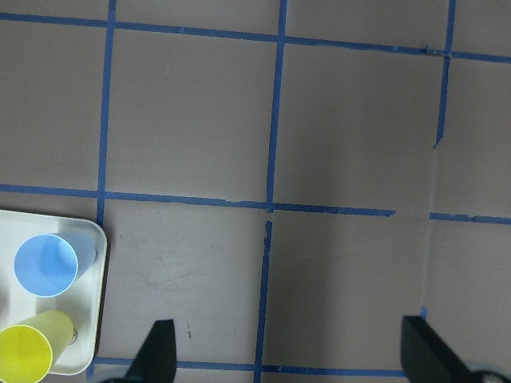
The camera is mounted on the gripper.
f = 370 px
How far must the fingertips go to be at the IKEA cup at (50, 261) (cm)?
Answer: 41.7 centimetres
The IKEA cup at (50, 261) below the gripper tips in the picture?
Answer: no
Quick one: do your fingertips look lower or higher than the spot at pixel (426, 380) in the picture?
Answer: higher
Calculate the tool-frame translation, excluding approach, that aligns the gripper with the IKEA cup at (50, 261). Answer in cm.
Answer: left 27.7 centimetres, down 6.3 centimetres
